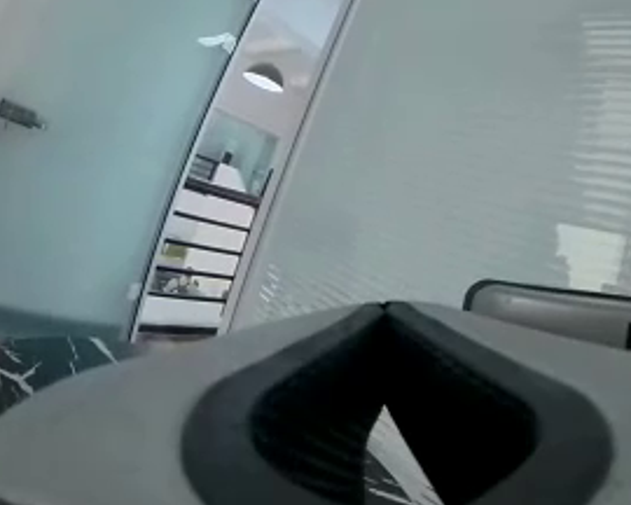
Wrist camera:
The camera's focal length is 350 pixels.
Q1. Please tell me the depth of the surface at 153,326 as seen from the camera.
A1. 2.270 m or so.

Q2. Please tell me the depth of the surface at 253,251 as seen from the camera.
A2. 1.153 m or so.

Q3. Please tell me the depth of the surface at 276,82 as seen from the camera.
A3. 2.395 m or so.

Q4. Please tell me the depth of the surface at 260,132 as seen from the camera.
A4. 2.468 m or so.

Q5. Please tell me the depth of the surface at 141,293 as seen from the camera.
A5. 1.953 m or so.

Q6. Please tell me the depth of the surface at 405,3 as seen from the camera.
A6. 0.833 m or so.

